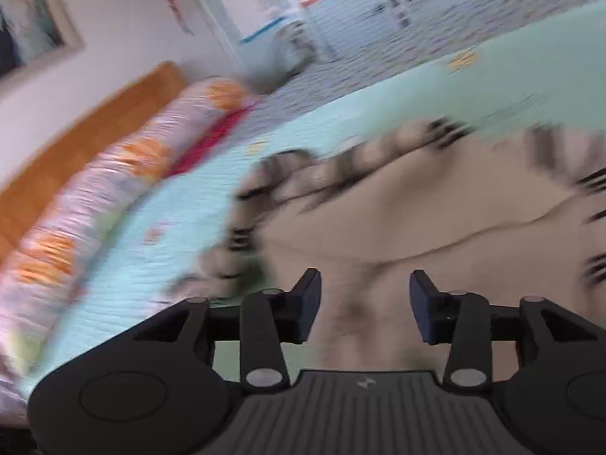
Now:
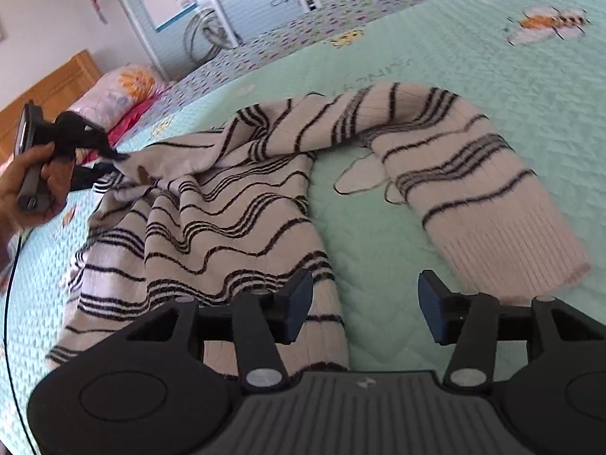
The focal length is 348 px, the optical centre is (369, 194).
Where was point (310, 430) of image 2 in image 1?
on the gripper
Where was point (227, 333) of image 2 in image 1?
on the gripper
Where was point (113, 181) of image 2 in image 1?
moved
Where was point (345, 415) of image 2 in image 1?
on the gripper
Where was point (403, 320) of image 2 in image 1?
hidden
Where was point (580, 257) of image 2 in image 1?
out of view
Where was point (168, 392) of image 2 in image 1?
on the gripper
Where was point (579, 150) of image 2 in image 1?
out of view
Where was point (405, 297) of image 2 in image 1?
hidden
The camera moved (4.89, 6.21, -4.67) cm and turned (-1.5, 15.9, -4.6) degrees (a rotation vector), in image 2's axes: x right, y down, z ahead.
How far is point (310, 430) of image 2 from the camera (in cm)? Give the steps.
In image 1: it moves with the camera, so can't triangulate
Depth by eye ≈ 4.5 cm
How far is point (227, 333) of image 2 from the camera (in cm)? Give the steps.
In image 1: it moves with the camera, so can't triangulate
Depth by eye ≈ 8.5 cm
